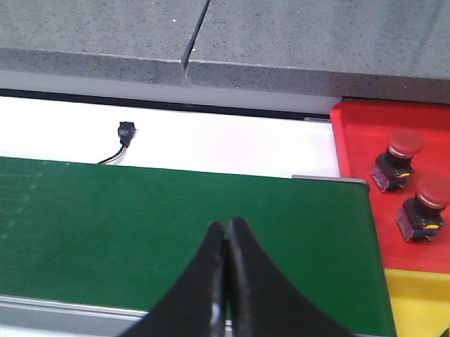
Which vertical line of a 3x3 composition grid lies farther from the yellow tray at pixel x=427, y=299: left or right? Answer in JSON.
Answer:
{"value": "left"}
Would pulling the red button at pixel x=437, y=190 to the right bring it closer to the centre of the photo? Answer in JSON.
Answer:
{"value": "no"}
